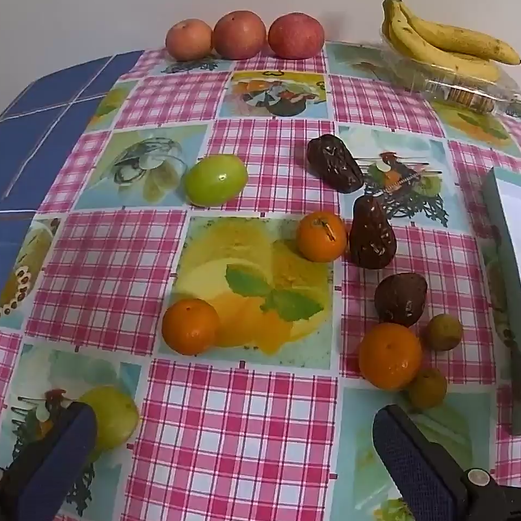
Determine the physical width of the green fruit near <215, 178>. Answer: 4.8 centimetres.
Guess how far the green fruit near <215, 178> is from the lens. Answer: 23.2 centimetres.
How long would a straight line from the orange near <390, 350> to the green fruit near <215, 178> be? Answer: 16.7 centimetres.
